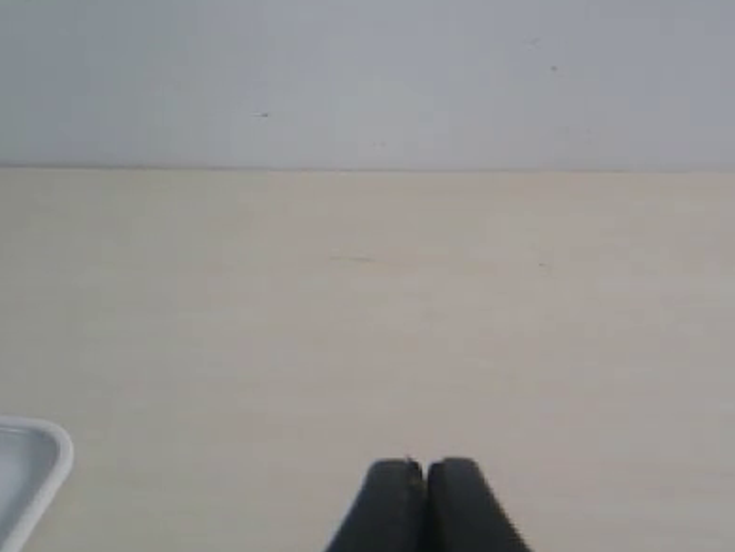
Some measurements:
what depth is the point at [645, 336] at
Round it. 48 cm
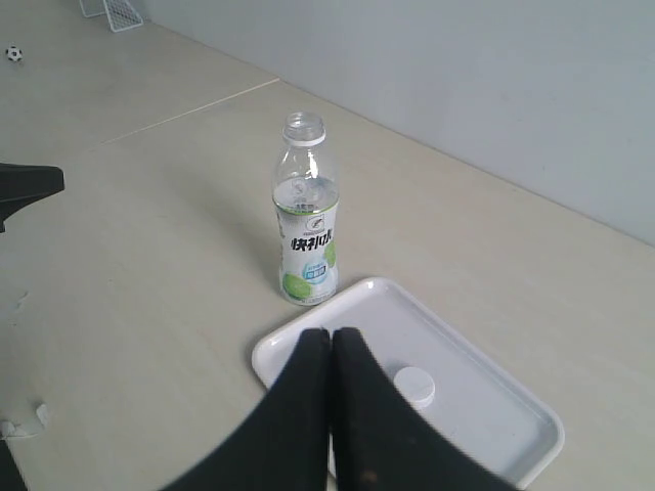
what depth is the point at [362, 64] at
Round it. 85 cm
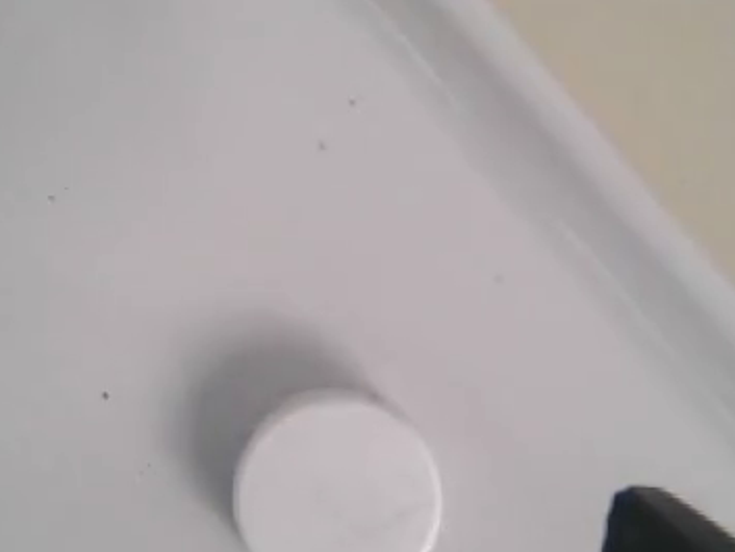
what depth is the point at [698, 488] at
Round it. 21 cm
